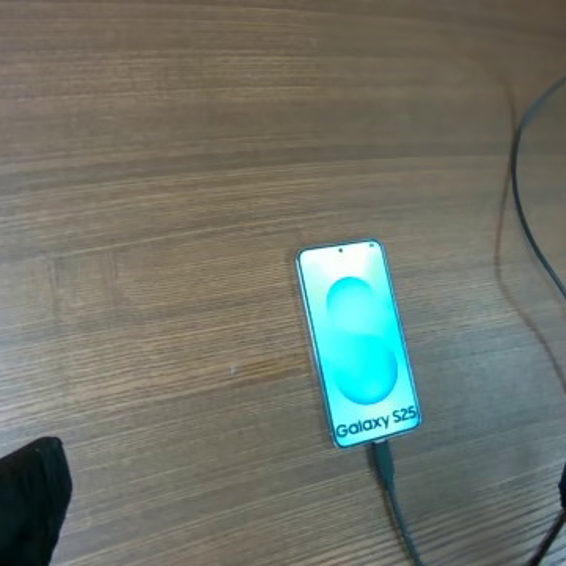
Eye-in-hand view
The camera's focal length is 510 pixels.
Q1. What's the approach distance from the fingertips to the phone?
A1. 9.7 in.

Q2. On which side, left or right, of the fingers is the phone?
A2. Right.

